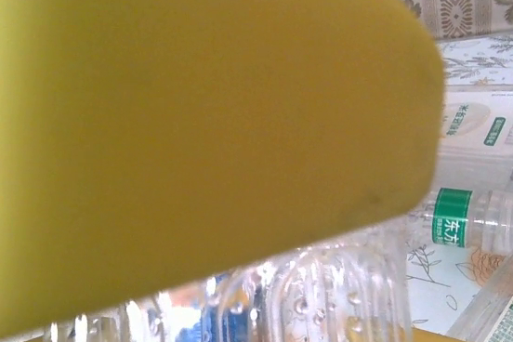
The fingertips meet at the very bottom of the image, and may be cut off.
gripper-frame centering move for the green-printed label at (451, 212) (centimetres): 14.2 right, then 3.5 down
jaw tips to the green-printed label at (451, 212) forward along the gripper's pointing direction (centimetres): 13.4
